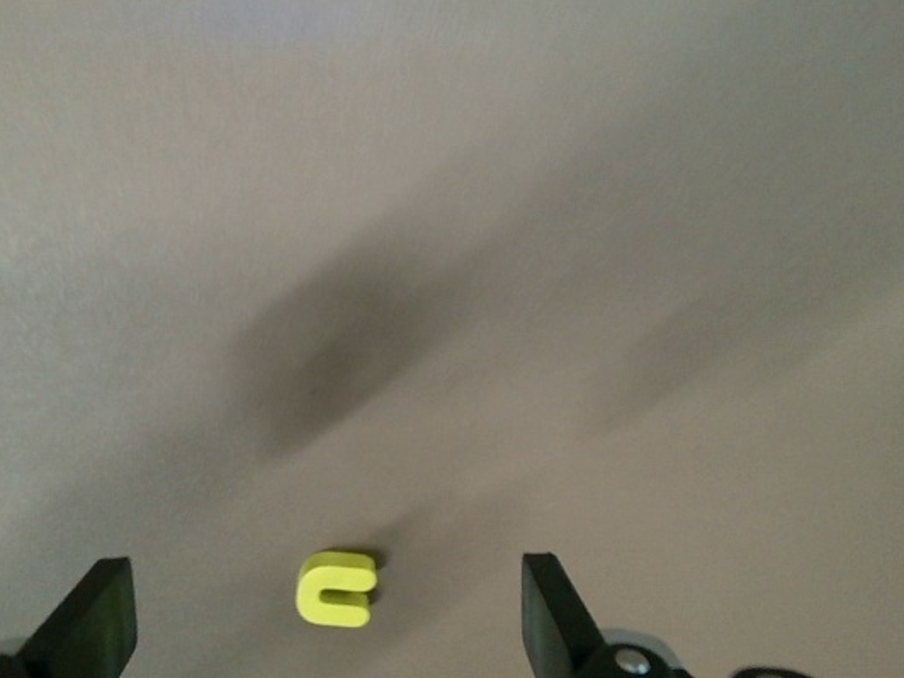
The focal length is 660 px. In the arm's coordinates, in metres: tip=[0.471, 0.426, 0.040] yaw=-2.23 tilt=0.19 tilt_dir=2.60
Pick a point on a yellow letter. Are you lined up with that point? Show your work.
Yellow letter: pixel (333, 590)
Spot straight below the gripper: (332, 476)
Offset right in the picture ≈ -0.001 m
Offset up in the picture ≈ -0.041 m
Picture right, in the arm's axes = (cos(yaw), sin(yaw)) = (cos(-2.23), sin(-2.23)) = (-0.612, -0.790)
Picture up, in the arm's axes = (-sin(yaw), cos(yaw)) = (0.790, -0.612)
Move = offset right × picture right + offset up × picture up = -0.001 × (-0.612, -0.790) + (-0.041) × (0.790, -0.612) = (-0.032, 0.026) m
Goal = tip + move = (0.471, 0.426) + (-0.032, 0.026) = (0.439, 0.452) m
Length of the move = √((-0.032)² + 0.026²) = 0.041 m
Lined up (within 0.02 m)? 0.041 ≥ 0.02, so no
